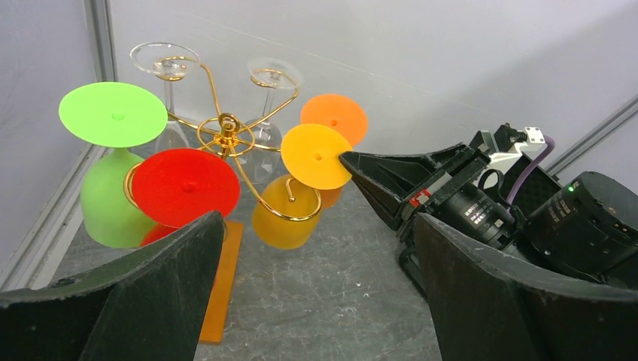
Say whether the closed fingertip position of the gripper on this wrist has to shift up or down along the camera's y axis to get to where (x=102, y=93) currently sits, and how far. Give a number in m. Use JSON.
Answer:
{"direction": "up", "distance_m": 0.093}

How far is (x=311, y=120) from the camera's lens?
0.356 m

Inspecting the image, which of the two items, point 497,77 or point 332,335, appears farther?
point 497,77

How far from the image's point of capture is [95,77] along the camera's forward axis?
65.5 centimetres

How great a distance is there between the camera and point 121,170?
0.994 feet

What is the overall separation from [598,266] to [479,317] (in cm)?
18.9

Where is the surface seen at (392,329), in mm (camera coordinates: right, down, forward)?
(127, 276, 602)

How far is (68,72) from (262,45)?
13.67 inches

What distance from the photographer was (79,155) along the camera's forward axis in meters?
0.624

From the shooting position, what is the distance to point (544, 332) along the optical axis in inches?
2.48

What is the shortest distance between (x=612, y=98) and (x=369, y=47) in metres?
0.639

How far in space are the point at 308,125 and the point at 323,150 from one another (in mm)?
29

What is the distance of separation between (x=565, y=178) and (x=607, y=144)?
0.436 feet

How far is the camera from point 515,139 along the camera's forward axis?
0.314m

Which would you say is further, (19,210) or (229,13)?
(229,13)

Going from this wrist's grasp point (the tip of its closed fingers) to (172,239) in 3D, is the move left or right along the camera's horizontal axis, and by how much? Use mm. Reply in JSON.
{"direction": "left", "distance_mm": 50}

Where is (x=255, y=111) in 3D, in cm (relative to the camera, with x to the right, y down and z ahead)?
(-16.6, -16.9, 78.4)

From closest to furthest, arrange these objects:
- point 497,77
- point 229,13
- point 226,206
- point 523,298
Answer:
point 523,298 → point 226,206 → point 229,13 → point 497,77

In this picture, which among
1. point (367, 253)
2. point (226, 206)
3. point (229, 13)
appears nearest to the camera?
point (226, 206)

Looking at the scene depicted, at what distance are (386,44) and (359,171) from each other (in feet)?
1.567

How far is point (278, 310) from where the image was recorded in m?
0.552

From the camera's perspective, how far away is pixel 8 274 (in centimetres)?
46.0

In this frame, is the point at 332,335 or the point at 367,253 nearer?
the point at 332,335

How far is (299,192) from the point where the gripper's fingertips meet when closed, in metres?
0.184

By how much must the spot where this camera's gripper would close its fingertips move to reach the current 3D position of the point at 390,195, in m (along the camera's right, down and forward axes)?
(0.059, -0.006, 0.127)

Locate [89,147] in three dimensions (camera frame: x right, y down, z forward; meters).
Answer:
(-0.471, -0.069, 0.645)

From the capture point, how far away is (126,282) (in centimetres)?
7.6
